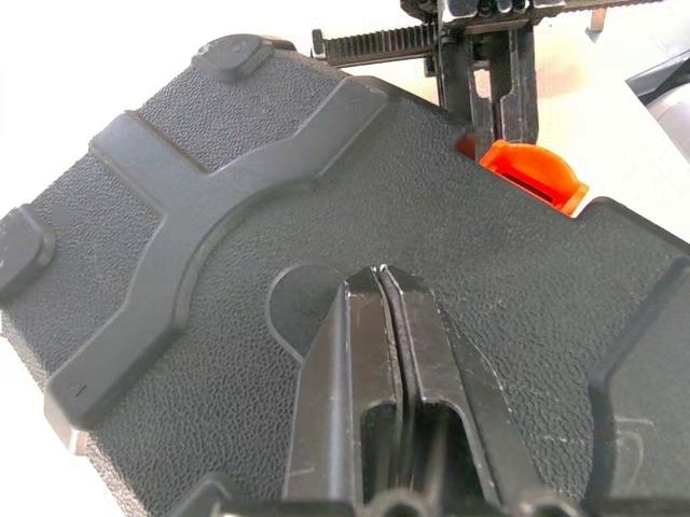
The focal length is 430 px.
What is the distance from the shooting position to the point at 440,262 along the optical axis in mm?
108

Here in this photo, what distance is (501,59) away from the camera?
5.15 inches

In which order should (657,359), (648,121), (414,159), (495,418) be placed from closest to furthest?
(495,418)
(657,359)
(414,159)
(648,121)

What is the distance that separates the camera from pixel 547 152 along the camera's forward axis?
0.395 feet

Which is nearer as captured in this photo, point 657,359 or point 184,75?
point 657,359

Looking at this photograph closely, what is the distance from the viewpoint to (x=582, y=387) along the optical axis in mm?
92

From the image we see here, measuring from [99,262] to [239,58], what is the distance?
6.9 cm

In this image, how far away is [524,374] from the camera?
0.094 metres

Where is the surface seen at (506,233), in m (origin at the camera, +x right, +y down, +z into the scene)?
(0.041, -0.007, 0.109)

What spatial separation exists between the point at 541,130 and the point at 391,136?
0.066m

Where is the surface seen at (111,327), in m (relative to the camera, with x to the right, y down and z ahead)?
(-0.054, 0.016, 0.100)

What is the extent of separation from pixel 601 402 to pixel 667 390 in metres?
0.012

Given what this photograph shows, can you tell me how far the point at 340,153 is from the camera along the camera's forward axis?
120mm

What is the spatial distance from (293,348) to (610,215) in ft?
0.277

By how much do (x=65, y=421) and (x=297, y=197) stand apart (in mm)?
73

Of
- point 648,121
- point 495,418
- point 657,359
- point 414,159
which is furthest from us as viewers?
point 648,121

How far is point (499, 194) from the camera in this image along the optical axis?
0.114m

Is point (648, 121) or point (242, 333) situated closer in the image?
point (242, 333)

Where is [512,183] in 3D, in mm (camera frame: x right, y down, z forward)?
(45, -20, 114)

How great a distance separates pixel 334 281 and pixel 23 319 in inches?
3.03

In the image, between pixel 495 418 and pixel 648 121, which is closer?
pixel 495 418

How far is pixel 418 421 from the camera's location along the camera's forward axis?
6.0 centimetres

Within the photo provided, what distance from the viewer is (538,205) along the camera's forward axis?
0.109 metres
